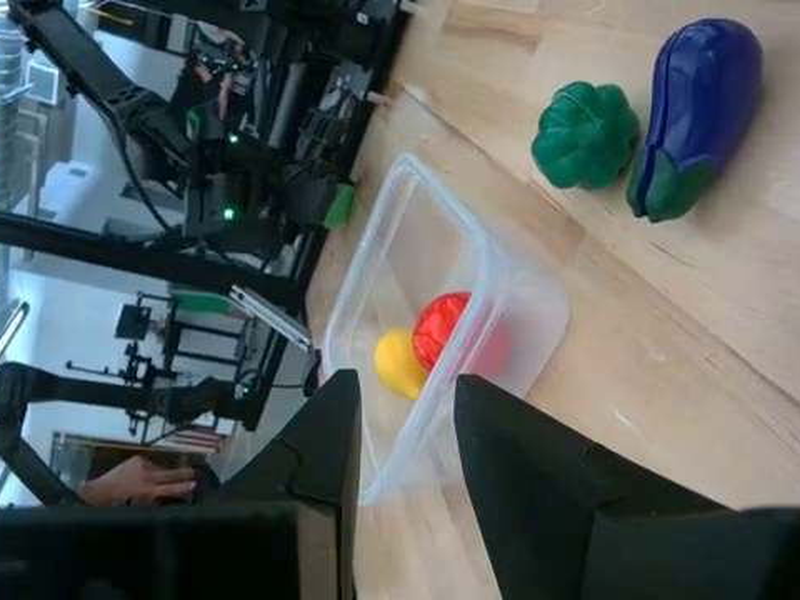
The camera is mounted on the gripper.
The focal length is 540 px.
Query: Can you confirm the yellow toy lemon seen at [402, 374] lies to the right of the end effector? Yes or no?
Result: Yes
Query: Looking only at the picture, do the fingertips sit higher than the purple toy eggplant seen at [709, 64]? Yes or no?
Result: No.
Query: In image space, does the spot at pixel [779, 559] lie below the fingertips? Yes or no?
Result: Yes.
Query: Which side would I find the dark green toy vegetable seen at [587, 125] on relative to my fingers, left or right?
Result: Right for the dark green toy vegetable seen at [587, 125].
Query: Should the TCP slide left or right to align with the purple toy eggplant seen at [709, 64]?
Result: Right, judging by the image.
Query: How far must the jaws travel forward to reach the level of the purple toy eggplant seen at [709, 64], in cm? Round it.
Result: The purple toy eggplant seen at [709, 64] is 12 cm ahead.
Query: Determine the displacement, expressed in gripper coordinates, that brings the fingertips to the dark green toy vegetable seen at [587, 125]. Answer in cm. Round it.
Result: The fingertips will meet the dark green toy vegetable seen at [587, 125] after a gripper-frame move of 10 cm right, 5 cm up and 16 cm forward.
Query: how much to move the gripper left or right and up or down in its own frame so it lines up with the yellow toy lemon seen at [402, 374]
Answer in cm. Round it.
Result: The in-plane displacement from the gripper axis to the yellow toy lemon seen at [402, 374] amounts to 3 cm right and 12 cm down.
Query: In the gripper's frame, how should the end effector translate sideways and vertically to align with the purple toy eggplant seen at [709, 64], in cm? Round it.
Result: The in-plane displacement from the gripper axis to the purple toy eggplant seen at [709, 64] amounts to 12 cm right and 7 cm up.
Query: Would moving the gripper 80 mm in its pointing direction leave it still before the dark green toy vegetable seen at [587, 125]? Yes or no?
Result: Yes
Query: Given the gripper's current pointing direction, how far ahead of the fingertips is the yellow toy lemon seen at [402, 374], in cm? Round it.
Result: That'd be 23 cm.
